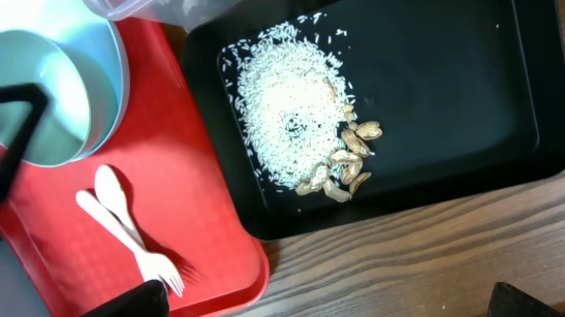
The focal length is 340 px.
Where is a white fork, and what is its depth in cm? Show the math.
Location: (155, 259)
Endpoints: (77, 196), (183, 285)
Span in the image = √((183 - 77)² + (285 - 196)²) = 138 px
Actual span ≈ 15.2 cm
Depth = focal length × actual span / span in the image = 340 × 15.2 / 138 = 37.4 cm
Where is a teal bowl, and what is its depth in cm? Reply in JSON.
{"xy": [79, 118], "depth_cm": 34.3}
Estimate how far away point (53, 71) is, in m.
0.335
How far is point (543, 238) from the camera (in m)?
0.290
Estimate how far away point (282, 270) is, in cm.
34.6
